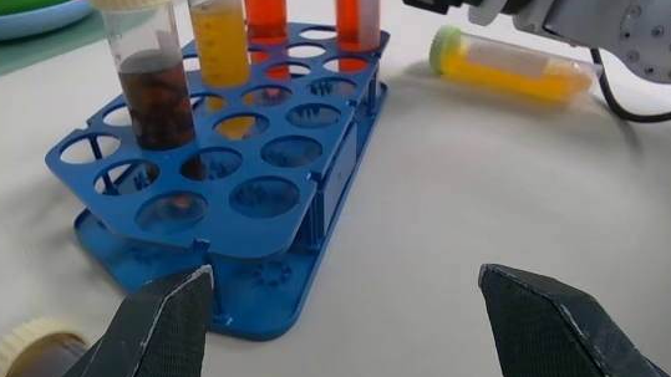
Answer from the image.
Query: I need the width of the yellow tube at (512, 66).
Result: approx. 1.3 inches
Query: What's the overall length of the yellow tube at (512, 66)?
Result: approx. 4.4 inches
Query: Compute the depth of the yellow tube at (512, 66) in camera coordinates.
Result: approx. 13.6 inches
